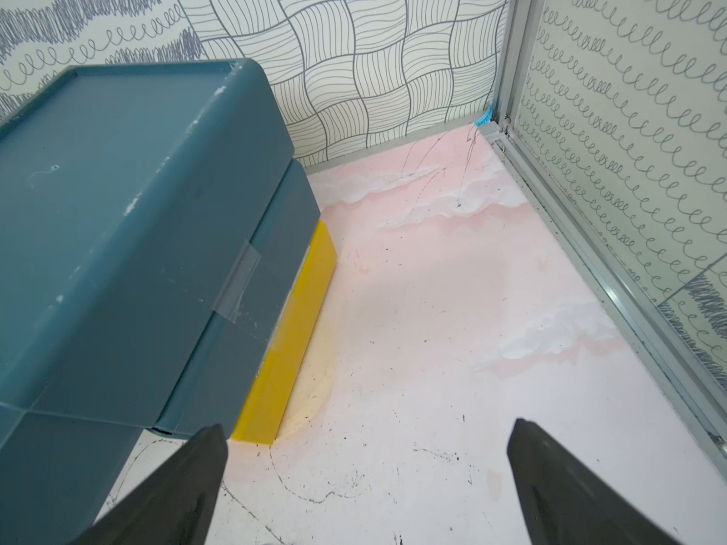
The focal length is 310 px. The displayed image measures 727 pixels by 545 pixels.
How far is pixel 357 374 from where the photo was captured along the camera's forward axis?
0.315 metres

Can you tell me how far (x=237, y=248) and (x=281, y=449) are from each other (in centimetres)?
19.6

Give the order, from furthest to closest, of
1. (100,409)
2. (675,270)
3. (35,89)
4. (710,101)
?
1. (35,89)
2. (675,270)
3. (710,101)
4. (100,409)

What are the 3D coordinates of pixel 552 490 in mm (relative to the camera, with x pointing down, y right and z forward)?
(50, 47, 76)

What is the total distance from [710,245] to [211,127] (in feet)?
1.343

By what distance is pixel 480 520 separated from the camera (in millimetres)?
244

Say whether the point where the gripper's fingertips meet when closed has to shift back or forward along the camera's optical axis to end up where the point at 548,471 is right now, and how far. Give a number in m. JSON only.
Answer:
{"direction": "back", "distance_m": 0.019}

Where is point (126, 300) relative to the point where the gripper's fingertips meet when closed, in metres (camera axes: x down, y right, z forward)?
(-0.037, -0.107, 0.041)

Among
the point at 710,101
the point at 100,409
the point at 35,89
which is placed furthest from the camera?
the point at 35,89

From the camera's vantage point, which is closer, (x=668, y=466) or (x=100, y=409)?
(x=100, y=409)

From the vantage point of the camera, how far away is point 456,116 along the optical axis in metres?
0.506

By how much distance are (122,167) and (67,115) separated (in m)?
0.098

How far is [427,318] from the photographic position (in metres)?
0.331

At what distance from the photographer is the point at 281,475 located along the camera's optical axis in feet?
0.926

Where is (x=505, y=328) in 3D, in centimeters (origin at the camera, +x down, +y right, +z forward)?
(5.3, 14.6, 31.2)

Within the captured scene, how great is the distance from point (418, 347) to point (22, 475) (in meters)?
0.274

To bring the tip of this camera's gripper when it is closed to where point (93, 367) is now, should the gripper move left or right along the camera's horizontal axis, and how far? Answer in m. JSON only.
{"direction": "left", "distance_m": 0.114}

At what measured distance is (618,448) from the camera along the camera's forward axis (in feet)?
0.823

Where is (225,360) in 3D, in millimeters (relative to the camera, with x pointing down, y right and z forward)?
(55, -92, 206)

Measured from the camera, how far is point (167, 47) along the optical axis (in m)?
0.346

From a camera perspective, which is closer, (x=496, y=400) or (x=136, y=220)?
(x=136, y=220)

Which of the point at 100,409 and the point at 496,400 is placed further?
the point at 496,400

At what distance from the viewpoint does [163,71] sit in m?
0.212

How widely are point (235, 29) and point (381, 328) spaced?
36.0cm

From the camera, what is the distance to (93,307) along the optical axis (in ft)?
0.409

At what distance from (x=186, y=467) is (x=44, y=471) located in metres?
0.095

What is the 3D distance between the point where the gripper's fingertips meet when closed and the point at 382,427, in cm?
21.0
